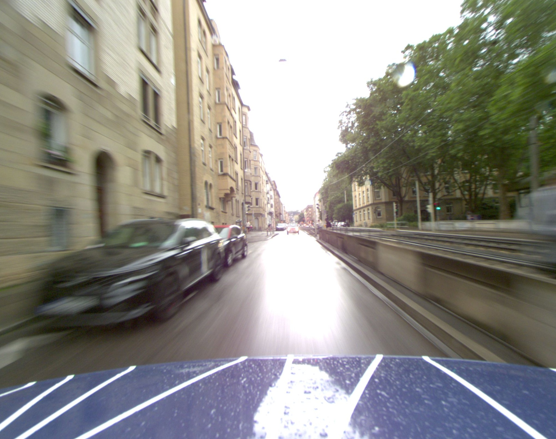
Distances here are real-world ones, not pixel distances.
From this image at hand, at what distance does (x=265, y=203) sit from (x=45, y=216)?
56999 mm

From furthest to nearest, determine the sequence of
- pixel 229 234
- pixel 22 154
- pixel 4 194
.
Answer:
1. pixel 229 234
2. pixel 22 154
3. pixel 4 194

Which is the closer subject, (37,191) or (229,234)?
(37,191)

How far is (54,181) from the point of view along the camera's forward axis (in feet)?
25.6

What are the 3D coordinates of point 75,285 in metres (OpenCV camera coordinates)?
(-2.68, 0.88, 3.62)

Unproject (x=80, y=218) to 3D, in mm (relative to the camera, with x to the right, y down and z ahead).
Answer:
(-6125, -15, 8521)

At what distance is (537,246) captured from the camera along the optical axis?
2579mm

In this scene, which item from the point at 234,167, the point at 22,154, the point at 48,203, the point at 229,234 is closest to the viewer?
the point at 22,154

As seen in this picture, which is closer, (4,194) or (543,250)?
(543,250)

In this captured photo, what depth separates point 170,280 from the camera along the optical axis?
4491 mm

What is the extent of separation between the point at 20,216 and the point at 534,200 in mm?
9796

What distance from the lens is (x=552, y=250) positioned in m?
2.48

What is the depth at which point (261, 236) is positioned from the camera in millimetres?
27116

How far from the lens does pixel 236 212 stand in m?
31.0

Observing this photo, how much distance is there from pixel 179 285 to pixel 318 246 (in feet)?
34.9

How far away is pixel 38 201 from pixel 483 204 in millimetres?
59361

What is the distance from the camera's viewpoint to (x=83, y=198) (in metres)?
8.75

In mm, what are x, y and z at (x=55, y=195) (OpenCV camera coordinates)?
(-6263, -663, 7770)

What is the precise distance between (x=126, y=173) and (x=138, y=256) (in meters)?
8.00

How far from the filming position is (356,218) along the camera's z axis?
222ft

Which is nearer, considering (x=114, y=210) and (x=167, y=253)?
(x=167, y=253)

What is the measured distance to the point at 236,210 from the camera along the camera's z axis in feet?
102

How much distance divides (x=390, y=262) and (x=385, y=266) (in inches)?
13.7
